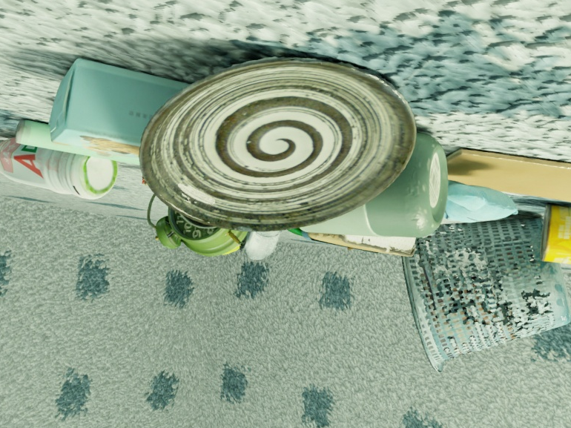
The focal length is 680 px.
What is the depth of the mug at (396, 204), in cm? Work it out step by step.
Opposite edges: (310, 232), (430, 135)
Physical size ~ 12.4 cm
Apparent size = sqrt((430 - 310)**2 + (232 - 135)**2) = 154 px
Distance from the camera = focal length * physical size / apparent size = 680 * 12.4 / 154 = 54.8 cm
